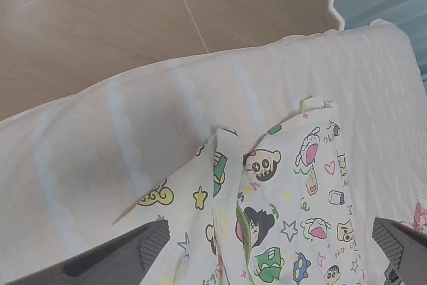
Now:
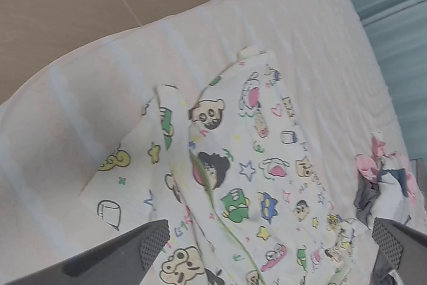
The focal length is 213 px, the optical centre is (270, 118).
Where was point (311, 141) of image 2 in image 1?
[358, 204]
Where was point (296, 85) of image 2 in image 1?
[352, 142]
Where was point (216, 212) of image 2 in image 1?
[249, 269]
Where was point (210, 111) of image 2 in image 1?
[264, 162]
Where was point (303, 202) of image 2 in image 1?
[335, 267]
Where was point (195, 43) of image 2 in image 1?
[261, 85]
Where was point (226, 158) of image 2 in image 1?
[272, 216]
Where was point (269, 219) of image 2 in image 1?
[298, 281]
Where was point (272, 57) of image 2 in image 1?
[335, 110]
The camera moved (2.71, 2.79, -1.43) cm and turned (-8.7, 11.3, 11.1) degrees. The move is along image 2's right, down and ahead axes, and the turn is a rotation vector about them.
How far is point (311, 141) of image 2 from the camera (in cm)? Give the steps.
In image 1: (358, 204)
Lens distortion: too large to triangulate
Depth ≈ 44.1 cm
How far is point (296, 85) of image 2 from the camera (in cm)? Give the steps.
In image 1: (352, 142)
Lens distortion: small
Without the rotation = (352, 142) rotated by (8.7, -11.3, -11.1) degrees = (307, 98)
Disparity in y = 98 - 85 = 13 px
Pixels from centre = 98 - 118 = -20 px
Depth = (focal length × move down - pixels from centre × move ahead) / disparity = (213 × 2.79 - (-20) × (-1.43)) / 13 = (594.27 - 28.6) / 13 = 565.67 / 13 = 43.5 cm
